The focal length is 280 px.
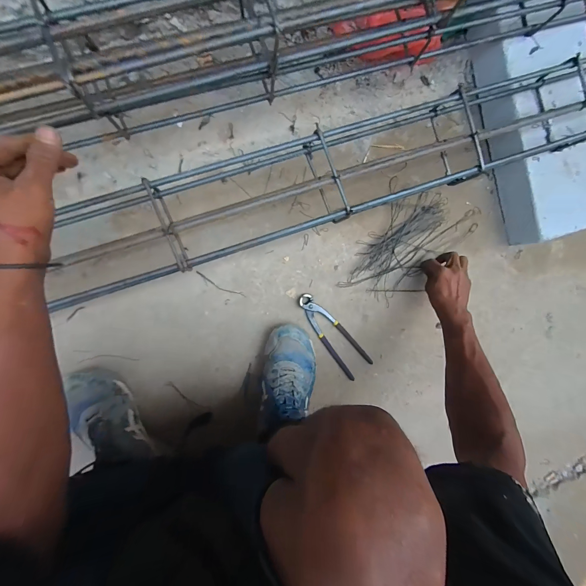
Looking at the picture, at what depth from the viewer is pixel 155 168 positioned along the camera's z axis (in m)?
0.532

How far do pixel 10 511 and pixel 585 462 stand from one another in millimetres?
1147

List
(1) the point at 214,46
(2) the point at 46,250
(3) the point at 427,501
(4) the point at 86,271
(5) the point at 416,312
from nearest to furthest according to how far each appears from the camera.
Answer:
(3) the point at 427,501 < (2) the point at 46,250 < (1) the point at 214,46 < (4) the point at 86,271 < (5) the point at 416,312

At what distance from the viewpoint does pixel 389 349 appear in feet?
2.030

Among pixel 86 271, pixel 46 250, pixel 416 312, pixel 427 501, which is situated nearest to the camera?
pixel 427 501

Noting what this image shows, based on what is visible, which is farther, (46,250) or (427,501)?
(46,250)

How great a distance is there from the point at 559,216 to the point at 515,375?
0.378 metres

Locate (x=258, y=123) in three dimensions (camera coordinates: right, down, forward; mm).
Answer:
(-68, -336, 549)

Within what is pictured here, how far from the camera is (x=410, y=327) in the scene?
0.617 m

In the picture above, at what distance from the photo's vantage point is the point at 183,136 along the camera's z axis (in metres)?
0.532

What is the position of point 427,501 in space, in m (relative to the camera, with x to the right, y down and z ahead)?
(0.081, 0.126, 0.166)

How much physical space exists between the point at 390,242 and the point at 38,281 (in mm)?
558

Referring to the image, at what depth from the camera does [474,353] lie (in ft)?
1.446

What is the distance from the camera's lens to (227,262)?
22.03 inches

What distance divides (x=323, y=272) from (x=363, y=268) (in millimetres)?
86

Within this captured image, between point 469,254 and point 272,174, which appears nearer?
point 272,174

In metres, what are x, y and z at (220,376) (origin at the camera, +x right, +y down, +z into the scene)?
(-0.148, 0.172, 0.567)

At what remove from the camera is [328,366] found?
0.602 metres

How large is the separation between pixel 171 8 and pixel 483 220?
0.669 meters

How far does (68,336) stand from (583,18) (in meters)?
1.152

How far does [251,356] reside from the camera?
576mm

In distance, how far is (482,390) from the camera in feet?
1.288

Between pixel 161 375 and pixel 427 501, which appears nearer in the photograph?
pixel 427 501
